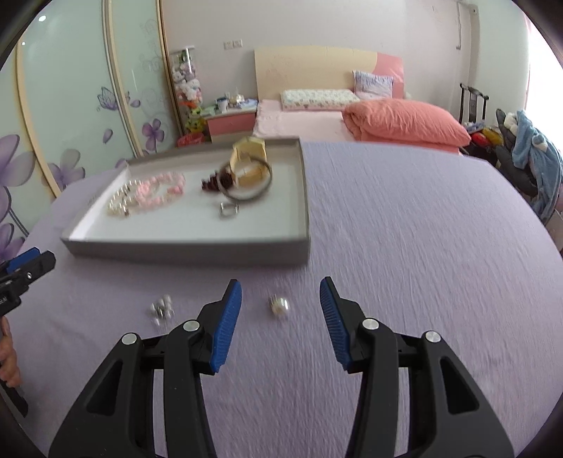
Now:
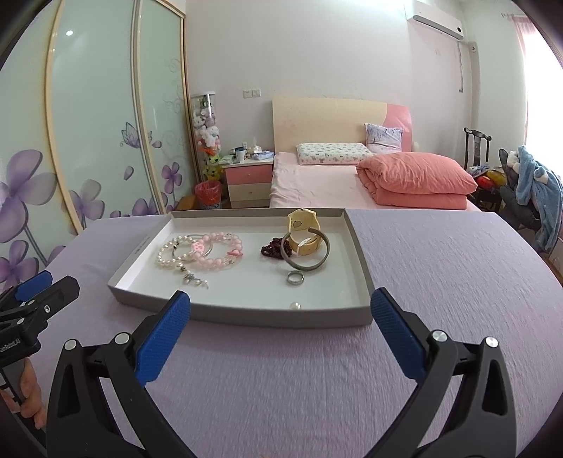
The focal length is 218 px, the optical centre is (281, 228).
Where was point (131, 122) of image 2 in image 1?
[107, 86]
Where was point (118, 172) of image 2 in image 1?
[96, 136]
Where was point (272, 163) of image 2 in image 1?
[255, 111]
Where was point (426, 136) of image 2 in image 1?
[420, 89]
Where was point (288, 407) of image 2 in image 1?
hidden
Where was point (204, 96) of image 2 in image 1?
[183, 51]
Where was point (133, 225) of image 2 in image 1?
[96, 181]
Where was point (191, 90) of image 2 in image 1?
[169, 47]
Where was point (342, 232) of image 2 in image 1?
[295, 163]
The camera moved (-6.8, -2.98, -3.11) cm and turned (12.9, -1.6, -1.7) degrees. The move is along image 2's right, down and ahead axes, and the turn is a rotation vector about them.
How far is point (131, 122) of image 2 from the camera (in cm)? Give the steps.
Same point in image 1: (107, 86)
Lens distortion: too large to triangulate
Estimated depth: about 110.2 cm
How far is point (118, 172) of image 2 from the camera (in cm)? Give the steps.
Same point in image 1: (96, 136)
Lens distortion: too large to triangulate
Estimated depth: about 104.6 cm
